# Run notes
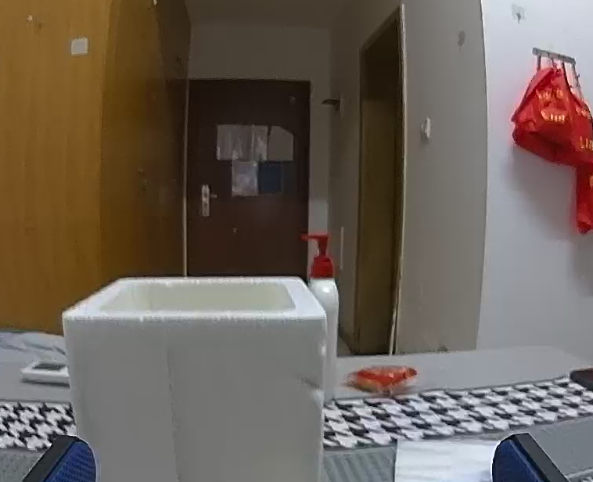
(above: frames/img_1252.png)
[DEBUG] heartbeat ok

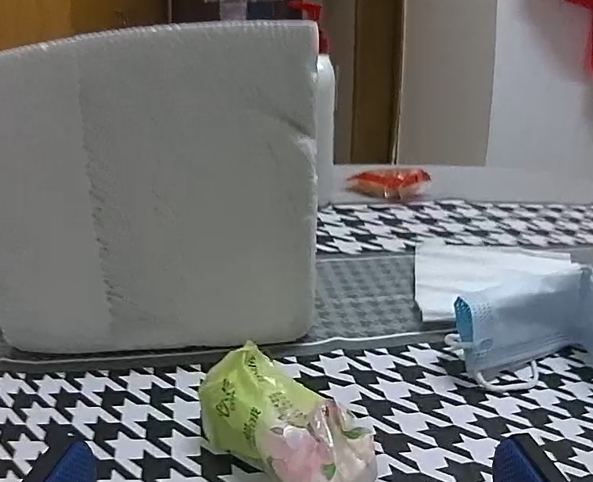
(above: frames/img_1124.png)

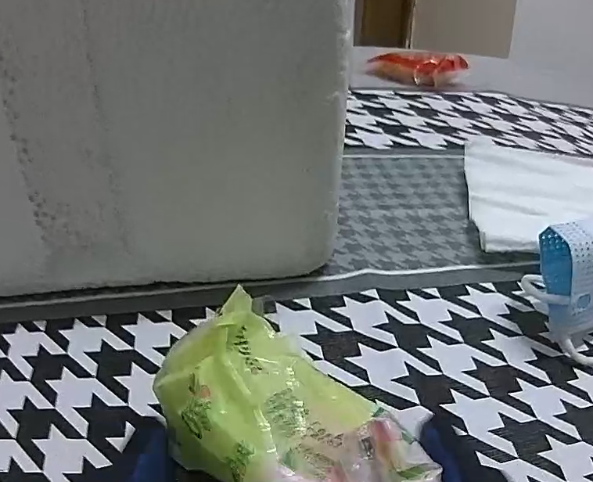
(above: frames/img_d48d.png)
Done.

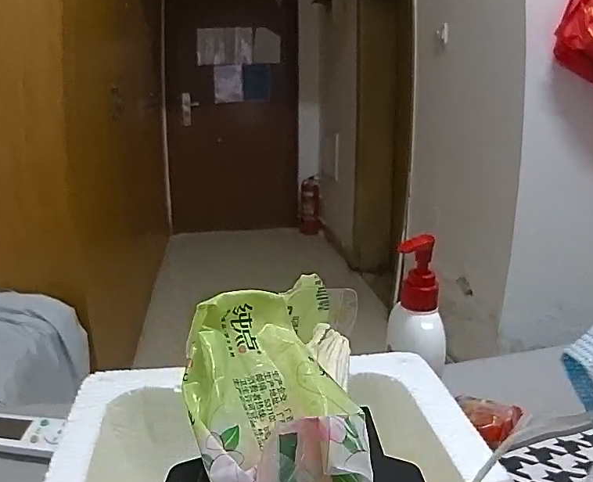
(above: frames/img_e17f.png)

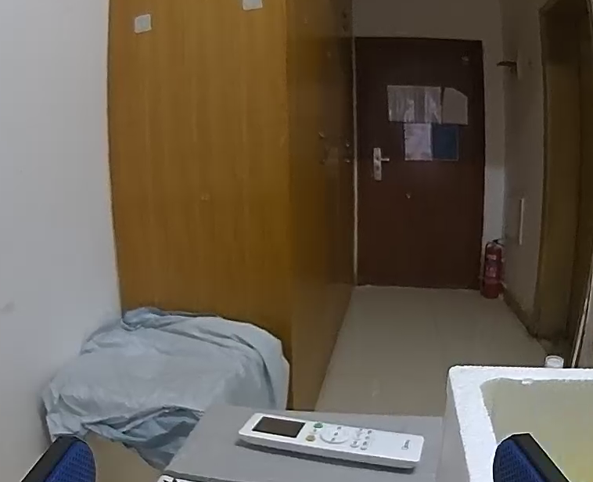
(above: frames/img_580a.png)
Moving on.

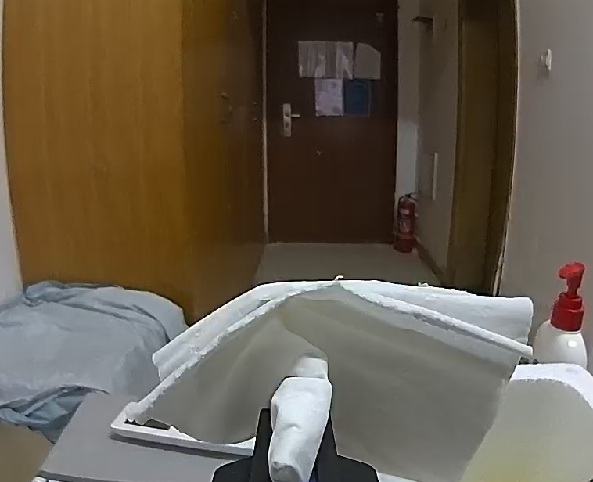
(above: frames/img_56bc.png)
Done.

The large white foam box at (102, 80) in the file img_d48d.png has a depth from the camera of 4.2 in.
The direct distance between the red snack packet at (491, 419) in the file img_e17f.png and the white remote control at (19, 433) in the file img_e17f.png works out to 17.5 in.
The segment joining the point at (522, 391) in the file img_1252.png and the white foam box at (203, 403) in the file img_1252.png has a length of 18.0 in.
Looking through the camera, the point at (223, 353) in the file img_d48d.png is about 3.7 in away.
